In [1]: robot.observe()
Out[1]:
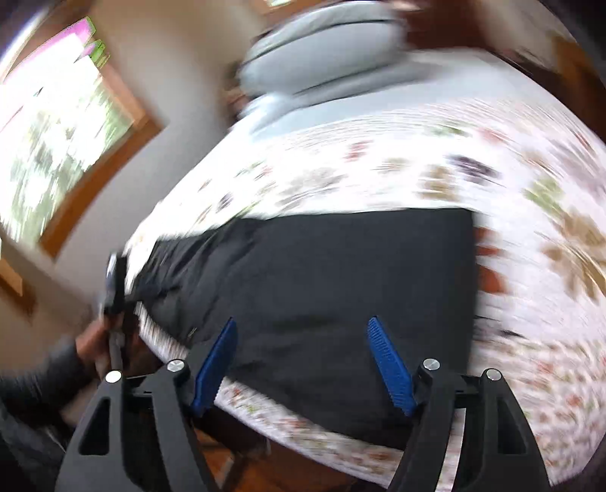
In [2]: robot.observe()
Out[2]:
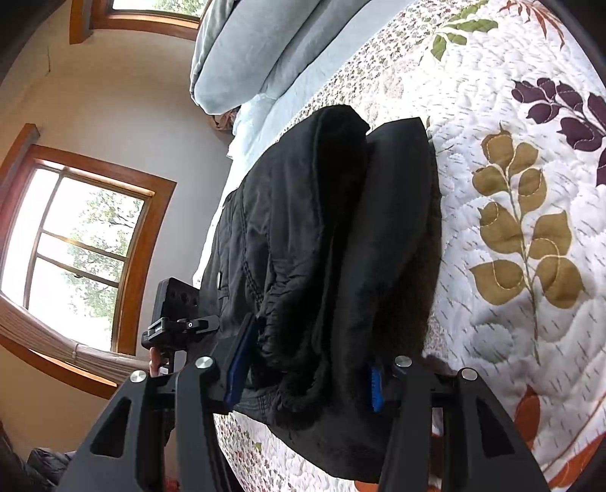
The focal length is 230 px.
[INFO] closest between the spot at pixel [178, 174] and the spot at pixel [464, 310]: The spot at pixel [464, 310].
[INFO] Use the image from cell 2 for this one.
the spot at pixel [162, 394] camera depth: 5.9 cm.
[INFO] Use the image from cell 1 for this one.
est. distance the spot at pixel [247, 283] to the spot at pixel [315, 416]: 19.6 cm.
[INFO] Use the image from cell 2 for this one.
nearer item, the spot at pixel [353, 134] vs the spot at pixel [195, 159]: The spot at pixel [353, 134].
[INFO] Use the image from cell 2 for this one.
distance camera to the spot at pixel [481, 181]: 9.5 cm.
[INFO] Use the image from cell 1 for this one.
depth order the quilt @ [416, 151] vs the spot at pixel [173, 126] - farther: The spot at pixel [173, 126].
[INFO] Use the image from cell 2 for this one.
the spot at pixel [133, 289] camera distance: 138.7 cm.
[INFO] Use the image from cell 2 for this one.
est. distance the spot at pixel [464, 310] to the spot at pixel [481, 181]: 7.0 cm.
